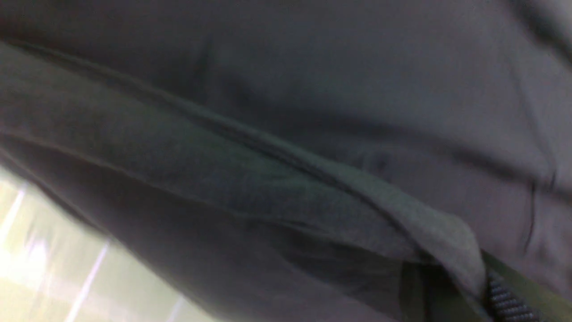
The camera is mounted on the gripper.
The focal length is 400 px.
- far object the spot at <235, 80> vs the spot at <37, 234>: the spot at <37, 234>
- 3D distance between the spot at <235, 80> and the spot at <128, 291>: 14 cm
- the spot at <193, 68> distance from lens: 16 cm
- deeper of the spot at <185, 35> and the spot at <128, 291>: the spot at <128, 291>
